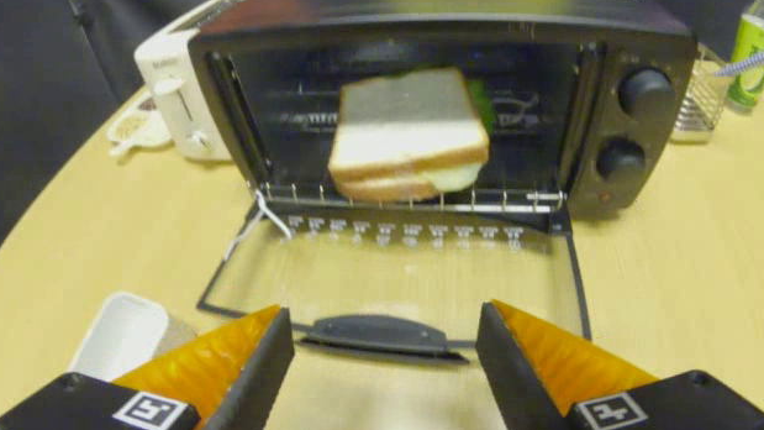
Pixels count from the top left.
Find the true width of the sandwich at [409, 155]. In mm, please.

Around 94 millimeters.

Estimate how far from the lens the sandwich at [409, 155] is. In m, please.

Around 0.234 meters.

